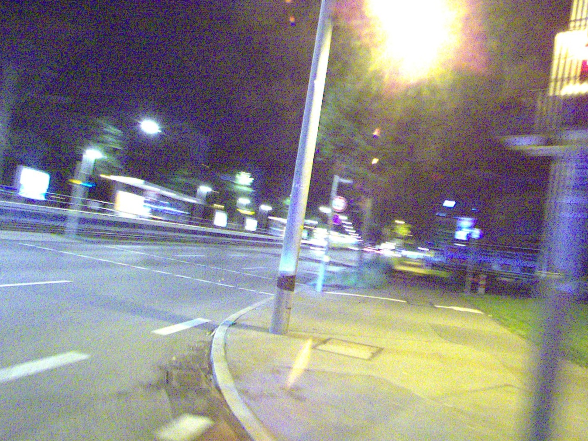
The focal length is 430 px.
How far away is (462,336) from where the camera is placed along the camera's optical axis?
824cm

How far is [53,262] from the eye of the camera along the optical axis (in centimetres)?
1194

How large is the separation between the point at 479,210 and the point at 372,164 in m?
49.4

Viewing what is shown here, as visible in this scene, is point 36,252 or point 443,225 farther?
point 443,225

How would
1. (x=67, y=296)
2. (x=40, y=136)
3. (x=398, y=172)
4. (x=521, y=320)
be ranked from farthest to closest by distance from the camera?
(x=40, y=136), (x=398, y=172), (x=521, y=320), (x=67, y=296)

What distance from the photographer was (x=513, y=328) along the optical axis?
33.0ft

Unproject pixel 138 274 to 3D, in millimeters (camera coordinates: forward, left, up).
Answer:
(12269, 4248, -1444)

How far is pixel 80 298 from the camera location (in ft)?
26.5

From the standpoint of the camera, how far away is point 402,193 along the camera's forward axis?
70.6ft

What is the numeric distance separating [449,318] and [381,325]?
10.4ft

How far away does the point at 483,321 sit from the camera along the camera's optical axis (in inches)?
425

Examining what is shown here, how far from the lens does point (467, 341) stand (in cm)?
780

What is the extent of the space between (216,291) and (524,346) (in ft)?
24.4

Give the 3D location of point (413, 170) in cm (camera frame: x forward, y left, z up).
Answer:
(2248, -635, 254)

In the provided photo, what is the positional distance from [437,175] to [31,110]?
130 feet

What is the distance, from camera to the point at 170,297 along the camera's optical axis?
9570 mm

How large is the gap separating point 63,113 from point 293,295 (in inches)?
1695

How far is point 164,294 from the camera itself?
387 inches

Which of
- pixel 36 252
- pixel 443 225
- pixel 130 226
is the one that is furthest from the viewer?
pixel 443 225

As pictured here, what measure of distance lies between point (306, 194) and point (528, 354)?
191 inches

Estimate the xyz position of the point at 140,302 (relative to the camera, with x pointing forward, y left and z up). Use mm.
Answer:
(8571, 2932, -1545)

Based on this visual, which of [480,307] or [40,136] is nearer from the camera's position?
[480,307]

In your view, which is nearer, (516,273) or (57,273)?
(57,273)
